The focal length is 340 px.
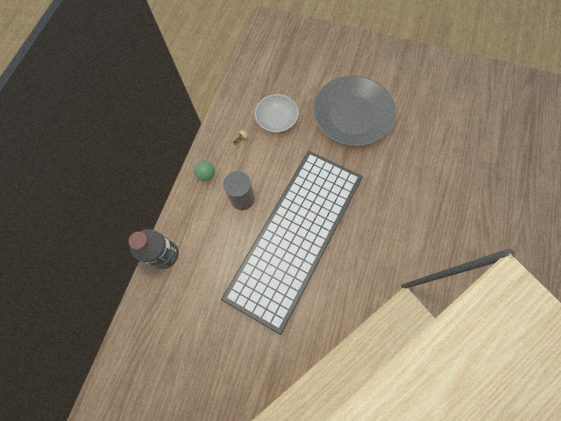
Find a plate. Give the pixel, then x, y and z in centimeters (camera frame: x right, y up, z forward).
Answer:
[354, 110], at (16.9, 22.6, 77.1)

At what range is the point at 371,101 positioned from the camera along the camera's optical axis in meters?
0.776

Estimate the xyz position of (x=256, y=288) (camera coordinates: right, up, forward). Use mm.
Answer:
(-46, -148, 640)

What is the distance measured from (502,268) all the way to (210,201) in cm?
53.5

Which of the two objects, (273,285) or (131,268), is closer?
(273,285)

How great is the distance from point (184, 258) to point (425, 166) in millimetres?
541

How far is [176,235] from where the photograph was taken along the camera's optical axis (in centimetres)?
69.4

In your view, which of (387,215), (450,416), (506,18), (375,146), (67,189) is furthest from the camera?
(506,18)

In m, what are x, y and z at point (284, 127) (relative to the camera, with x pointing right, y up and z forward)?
(0.009, 0.185, 0.759)

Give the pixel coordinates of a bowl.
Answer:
[276,113]

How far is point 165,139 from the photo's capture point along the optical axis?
1.345 meters

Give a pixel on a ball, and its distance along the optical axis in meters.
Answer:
(204, 170), 0.694 meters

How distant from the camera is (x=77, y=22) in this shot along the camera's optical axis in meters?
0.798

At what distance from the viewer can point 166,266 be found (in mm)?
657

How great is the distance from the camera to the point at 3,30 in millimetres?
2028

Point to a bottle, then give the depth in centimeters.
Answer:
(153,248), 58.4 centimeters

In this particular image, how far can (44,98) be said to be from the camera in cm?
77.2

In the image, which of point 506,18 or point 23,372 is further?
point 506,18

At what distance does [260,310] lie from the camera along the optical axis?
0.628 metres

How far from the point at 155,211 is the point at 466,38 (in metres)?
1.929

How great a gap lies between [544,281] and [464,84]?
0.458 metres
